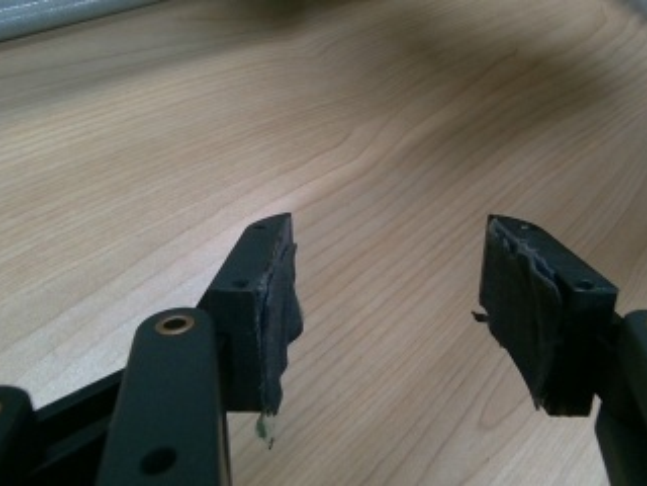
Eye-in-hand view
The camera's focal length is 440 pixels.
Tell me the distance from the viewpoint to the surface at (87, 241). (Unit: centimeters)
15.4 cm
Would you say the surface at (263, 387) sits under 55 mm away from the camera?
no
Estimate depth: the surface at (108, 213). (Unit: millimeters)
161 mm
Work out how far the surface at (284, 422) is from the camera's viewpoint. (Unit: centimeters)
14.3 cm
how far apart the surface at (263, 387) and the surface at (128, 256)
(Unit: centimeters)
9.8 cm
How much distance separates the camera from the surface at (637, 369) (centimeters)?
6.1 cm
